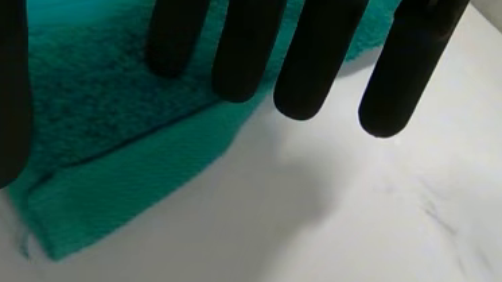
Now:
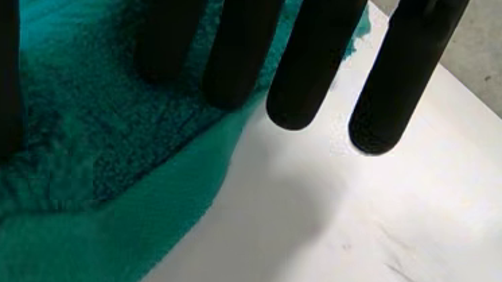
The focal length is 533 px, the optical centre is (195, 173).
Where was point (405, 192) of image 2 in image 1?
[446, 150]
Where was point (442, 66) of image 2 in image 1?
[499, 33]
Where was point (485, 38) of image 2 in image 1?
out of view
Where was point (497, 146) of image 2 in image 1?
out of view
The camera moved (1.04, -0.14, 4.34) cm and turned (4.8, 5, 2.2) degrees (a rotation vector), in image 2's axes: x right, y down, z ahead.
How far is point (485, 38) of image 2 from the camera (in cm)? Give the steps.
Same point in image 1: out of view, so can't triangulate
Estimated depth: about 48.5 cm
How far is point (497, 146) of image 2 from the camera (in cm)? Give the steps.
Same point in image 1: out of view, so can't triangulate
Estimated depth: about 39.4 cm
